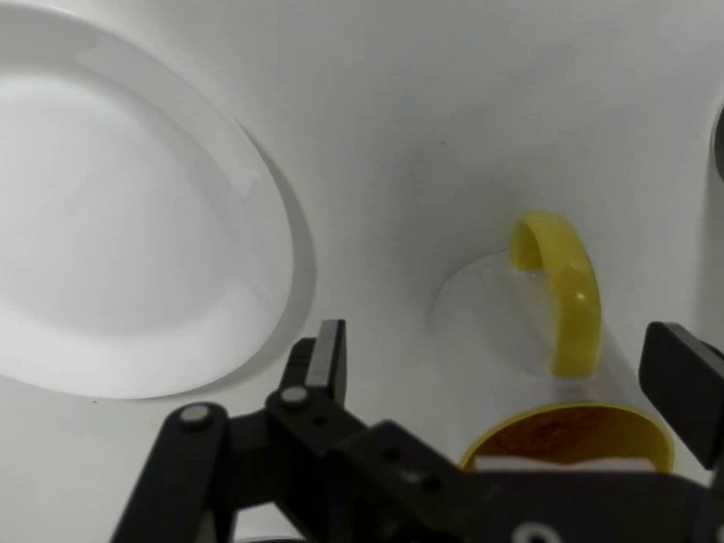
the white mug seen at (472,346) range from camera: 22.2 centimetres.
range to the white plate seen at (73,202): 24.8 centimetres.
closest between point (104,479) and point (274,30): Point (274,30).
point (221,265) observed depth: 26.4 centimetres.
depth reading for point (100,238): 25.8 centimetres.
